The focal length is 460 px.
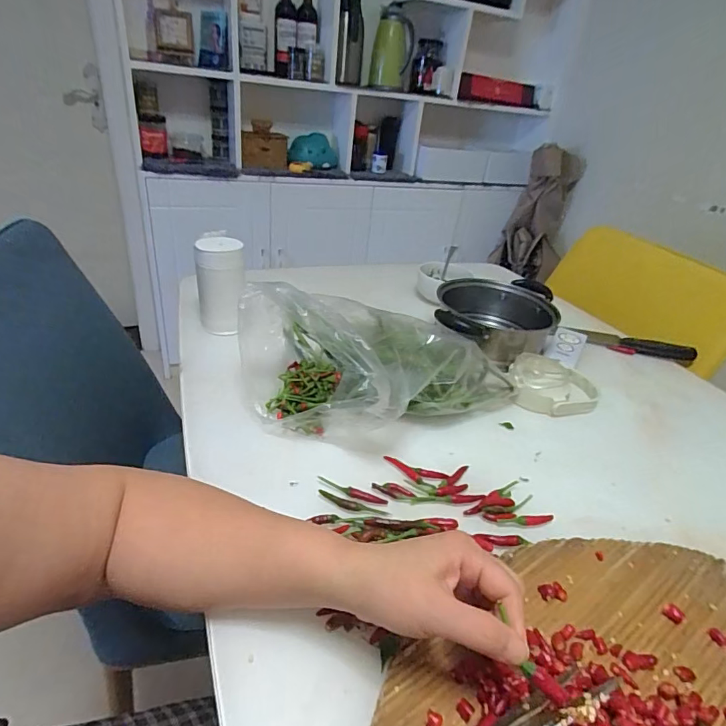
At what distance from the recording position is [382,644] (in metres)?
0.347

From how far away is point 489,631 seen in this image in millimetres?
265

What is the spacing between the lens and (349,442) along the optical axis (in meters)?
0.534

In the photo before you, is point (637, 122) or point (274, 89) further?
point (637, 122)

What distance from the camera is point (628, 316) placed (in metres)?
0.940

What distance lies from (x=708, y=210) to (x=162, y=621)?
1751mm

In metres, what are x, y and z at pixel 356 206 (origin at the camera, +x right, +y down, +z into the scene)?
(-0.024, -0.584, 1.723)

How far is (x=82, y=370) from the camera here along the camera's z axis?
2.125ft

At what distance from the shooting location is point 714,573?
0.417 m

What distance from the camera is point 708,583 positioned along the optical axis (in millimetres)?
407

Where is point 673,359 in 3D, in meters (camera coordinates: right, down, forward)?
(0.529, -0.005, 0.788)

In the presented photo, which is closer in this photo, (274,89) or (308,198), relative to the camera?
(274,89)

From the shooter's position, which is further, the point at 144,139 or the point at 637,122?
the point at 637,122

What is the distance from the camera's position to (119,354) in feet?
2.533

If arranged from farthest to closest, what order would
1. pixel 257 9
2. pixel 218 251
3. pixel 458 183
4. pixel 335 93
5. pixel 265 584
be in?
pixel 458 183 → pixel 335 93 → pixel 257 9 → pixel 218 251 → pixel 265 584

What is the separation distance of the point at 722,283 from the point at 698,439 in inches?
13.70

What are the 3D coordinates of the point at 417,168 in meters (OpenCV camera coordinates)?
(0.211, -0.754, 1.789)

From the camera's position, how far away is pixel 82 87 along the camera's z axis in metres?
1.439

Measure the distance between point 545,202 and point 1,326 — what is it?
1829 millimetres

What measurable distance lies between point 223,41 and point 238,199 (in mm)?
433

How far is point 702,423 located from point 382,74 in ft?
5.880

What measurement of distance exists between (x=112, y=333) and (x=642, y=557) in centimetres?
79.2

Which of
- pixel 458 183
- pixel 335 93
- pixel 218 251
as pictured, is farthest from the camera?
pixel 458 183
